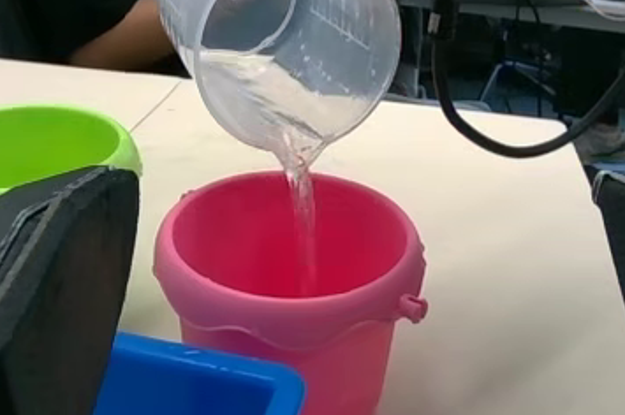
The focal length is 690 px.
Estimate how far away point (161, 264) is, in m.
0.289
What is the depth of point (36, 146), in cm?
42.4
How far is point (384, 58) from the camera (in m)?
0.302
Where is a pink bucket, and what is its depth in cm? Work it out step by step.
Pixel: (227, 268)
Opposite edges: (210, 185), (383, 375)
Apparent size = sqrt((383 - 210)**2 + (375 - 185)**2) = 257 px
Physical size ~ 12.2 cm
Depth = focal length * physical size / apparent size = 690 * 12.2 / 257 = 32.8 cm
